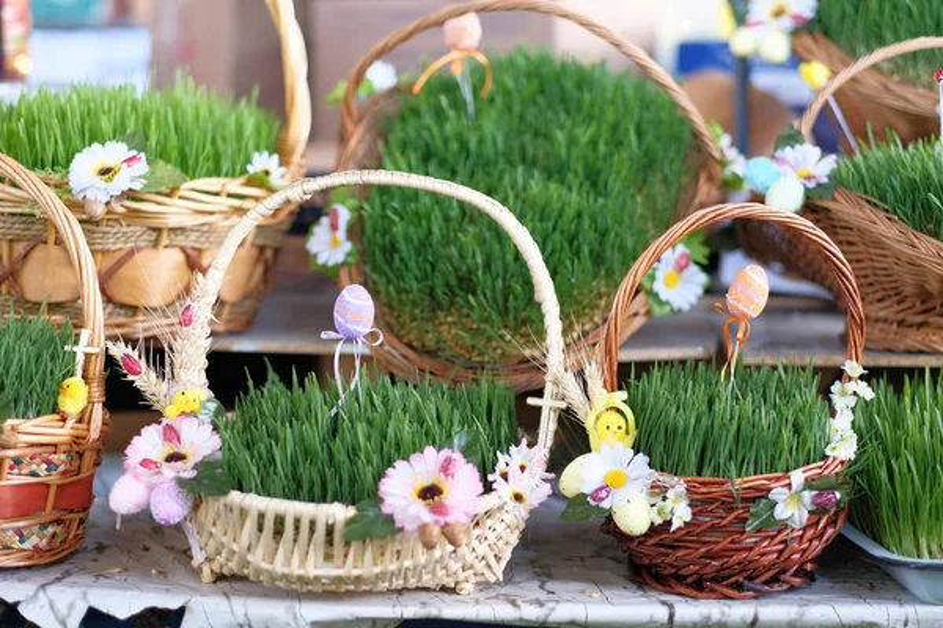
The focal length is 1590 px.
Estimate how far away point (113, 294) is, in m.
1.257
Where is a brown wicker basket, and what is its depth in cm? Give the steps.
Position in the image: (726, 500)
Opposite edges: (726, 597), (742, 204)
Apparent size = √((742 − 726)² + (597 − 204)²) = 393 px
Physical size ≈ 27.0 cm
Depth = focal length × physical size ÷ apparent size = 1590 × 27.0 ÷ 393 = 109.2 cm
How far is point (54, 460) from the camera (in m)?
1.105
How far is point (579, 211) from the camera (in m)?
1.264
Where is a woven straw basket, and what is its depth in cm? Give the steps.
Position in the image: (322, 526)
Opposite edges: (322, 589), (464, 187)
Apparent size = √((464 − 322)² + (589 − 187)²) = 426 px
Physical size ≈ 28.5 cm
Depth = focal length × physical size ÷ apparent size = 1590 × 28.5 ÷ 426 = 106.4 cm
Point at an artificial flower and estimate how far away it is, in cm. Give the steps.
Position in the image: (431, 490)
Opposite edges: (381, 501), (480, 481)
Apparent size = √((480 − 381)² + (501 − 481)²) = 101 px
Physical size ≈ 6.6 cm
Depth = focal length × physical size ÷ apparent size = 1590 × 6.6 ÷ 101 = 103.9 cm
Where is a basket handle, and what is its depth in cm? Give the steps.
Position in the image: (426, 186)
Opposite edges: (250, 211), (558, 305)
Apparent size = √((558 − 250)² + (305 − 211)²) = 322 px
Physical size ≈ 22.5 cm
Depth = focal length × physical size ÷ apparent size = 1590 × 22.5 ÷ 322 = 111.1 cm
